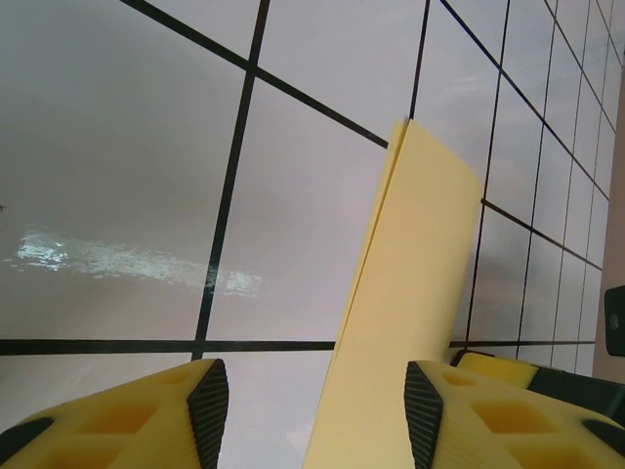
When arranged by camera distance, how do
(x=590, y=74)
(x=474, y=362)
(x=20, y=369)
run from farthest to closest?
(x=590, y=74) → (x=474, y=362) → (x=20, y=369)

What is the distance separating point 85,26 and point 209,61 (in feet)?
0.120

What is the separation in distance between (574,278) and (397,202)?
14.11 inches

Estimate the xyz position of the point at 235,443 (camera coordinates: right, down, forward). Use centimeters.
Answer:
(-2.8, 7.6, 14.1)

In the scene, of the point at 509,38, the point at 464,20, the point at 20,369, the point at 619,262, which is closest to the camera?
the point at 20,369

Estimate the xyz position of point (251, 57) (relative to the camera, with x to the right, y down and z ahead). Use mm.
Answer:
(-21, -65, 139)

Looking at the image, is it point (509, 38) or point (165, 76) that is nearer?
point (165, 76)

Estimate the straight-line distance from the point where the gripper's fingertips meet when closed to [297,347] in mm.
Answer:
67

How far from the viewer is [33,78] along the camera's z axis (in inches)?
3.79

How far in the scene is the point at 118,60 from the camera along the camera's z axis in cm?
10.9

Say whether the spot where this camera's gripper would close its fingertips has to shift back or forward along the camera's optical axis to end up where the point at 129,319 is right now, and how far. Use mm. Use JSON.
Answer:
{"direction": "forward", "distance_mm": 21}

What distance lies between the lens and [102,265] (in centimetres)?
10.9

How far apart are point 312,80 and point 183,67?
57 mm

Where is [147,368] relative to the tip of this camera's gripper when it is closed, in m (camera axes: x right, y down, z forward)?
(-0.052, 0.007, 0.025)

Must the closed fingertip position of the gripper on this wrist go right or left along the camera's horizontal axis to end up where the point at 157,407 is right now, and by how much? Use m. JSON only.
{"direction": "left", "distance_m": 0.029}

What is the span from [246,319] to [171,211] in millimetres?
48

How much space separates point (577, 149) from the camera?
427 mm

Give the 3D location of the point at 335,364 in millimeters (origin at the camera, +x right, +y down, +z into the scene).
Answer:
(11, 58, 175)

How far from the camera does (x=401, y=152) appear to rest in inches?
7.96

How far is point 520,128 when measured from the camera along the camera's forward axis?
0.311m

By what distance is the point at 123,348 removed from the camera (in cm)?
11.3

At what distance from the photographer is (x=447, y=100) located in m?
0.232

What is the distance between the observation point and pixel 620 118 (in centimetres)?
57.3

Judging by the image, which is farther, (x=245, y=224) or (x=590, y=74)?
(x=590, y=74)

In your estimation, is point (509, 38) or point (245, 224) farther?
point (509, 38)

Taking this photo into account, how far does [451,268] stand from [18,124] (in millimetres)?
224

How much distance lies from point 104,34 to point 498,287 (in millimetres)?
291
